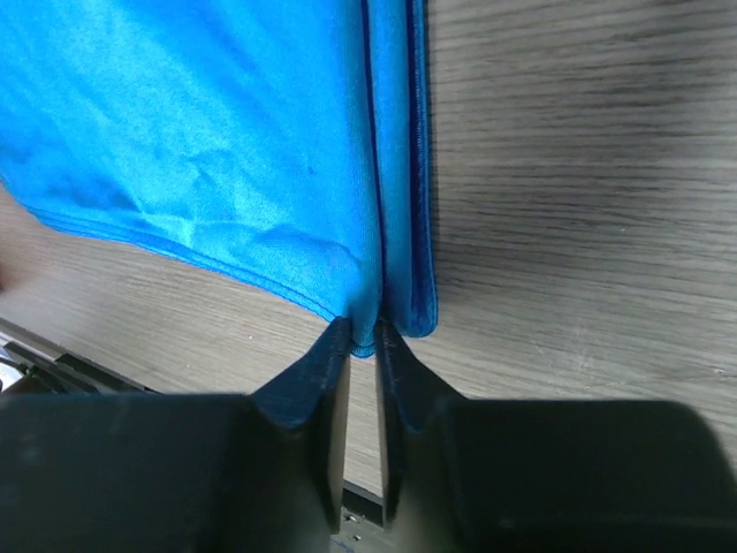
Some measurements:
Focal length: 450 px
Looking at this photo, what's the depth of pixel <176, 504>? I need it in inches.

approximately 1.2 in

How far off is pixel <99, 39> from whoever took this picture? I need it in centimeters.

approximately 14.8 cm

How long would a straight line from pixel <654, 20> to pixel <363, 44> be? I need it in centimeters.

approximately 5.8 cm

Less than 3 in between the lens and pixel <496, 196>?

no

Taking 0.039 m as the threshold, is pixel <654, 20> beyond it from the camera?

yes

